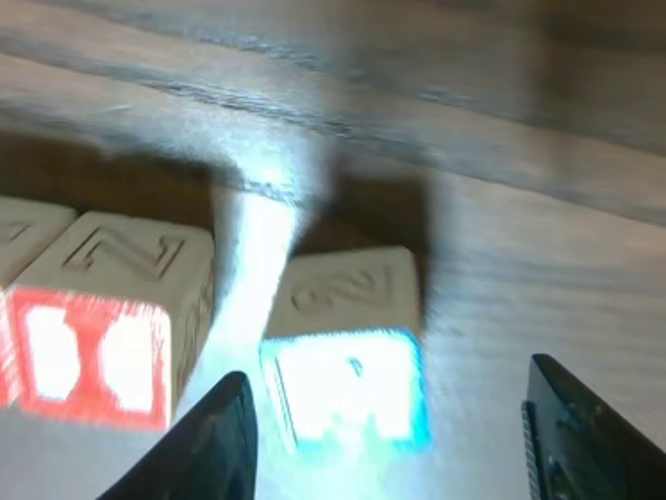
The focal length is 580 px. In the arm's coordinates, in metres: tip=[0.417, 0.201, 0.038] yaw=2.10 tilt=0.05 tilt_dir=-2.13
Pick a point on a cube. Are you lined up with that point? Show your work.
Cube: pixel (341, 366)
Spot straight below the gripper: (375, 364)
Gap right in the picture ≈ -0.006 m
Gap up in the picture ≈ -0.001 m
Picture right, in the arm's axes = (cos(yaw), sin(yaw)) = (cos(2.10), sin(2.10)) = (-0.505, 0.863)
Picture up, in the arm's axes = (-sin(yaw), cos(yaw)) = (-0.863, -0.505)
Move = gap right · picture right + gap up · picture up = -0.006 · (-0.505, 0.863) + (-0.001) · (-0.863, -0.505) = (0.004, -0.005) m
Target = tip + move = (0.417, 0.201) + (0.004, -0.005) = (0.421, 0.196) m
Length of the move = √(0.004² + (-0.005)²) = 0.006 m
Lined up (within 0.02 m)? 0.006 < 0.02, so yes
